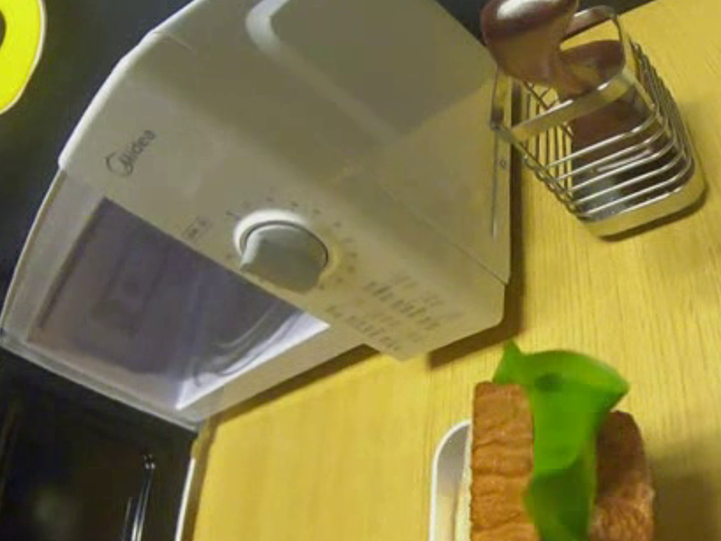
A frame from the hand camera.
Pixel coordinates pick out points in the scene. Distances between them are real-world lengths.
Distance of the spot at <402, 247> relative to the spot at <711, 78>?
About 23.7 centimetres, straight-line.
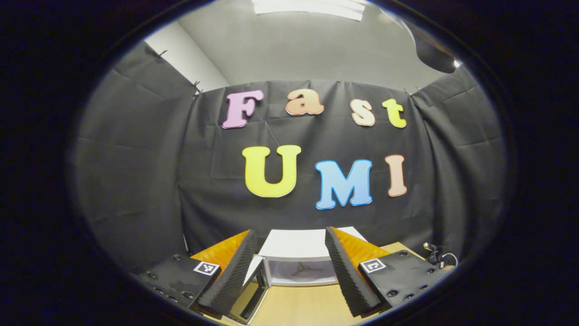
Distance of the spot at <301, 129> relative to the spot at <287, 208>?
About 54.4 centimetres, straight-line.
